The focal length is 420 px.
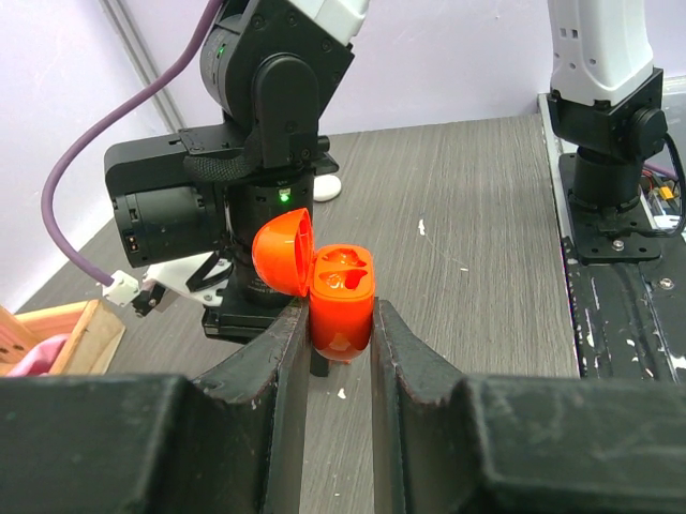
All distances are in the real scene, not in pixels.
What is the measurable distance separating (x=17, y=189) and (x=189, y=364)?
0.43m

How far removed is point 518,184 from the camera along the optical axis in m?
0.53

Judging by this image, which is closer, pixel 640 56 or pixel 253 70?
pixel 253 70

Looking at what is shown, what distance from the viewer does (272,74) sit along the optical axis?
204 millimetres

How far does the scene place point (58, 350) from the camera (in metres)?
0.43

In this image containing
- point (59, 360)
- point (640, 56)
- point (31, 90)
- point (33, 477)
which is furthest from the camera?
point (31, 90)

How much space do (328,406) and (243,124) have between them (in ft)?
0.81

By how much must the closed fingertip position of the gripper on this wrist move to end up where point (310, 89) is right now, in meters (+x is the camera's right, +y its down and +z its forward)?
(-0.015, -0.105, 0.068)

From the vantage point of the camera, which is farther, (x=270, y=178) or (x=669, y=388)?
(x=270, y=178)

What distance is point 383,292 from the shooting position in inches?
17.66

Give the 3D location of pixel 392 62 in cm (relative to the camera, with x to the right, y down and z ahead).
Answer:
(8.5, -33.6, 71.6)

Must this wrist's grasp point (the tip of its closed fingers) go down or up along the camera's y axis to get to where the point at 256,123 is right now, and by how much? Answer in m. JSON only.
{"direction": "up", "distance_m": 0.087}

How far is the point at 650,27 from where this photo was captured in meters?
0.59

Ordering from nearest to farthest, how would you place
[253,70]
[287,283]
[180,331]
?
1. [287,283]
2. [253,70]
3. [180,331]

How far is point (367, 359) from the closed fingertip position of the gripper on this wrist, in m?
0.25

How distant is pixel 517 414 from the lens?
0.03 m

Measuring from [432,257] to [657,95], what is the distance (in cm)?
25.0

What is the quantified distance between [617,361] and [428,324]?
156 millimetres

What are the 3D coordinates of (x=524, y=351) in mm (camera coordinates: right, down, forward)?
(155, 80, 357)

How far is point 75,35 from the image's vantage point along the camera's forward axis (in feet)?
2.32

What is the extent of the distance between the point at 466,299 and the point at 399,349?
33.8 cm

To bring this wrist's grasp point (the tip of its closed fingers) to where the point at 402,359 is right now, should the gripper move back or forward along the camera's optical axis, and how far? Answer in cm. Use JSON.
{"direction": "back", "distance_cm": 5.9}

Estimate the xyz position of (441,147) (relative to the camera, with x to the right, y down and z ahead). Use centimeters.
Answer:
(15.2, -17.2, 64.8)

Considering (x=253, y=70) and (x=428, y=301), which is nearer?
(x=253, y=70)

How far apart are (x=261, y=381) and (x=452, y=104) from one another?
75.6cm

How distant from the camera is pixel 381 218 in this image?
54.7 centimetres

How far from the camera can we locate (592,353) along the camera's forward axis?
0.34m
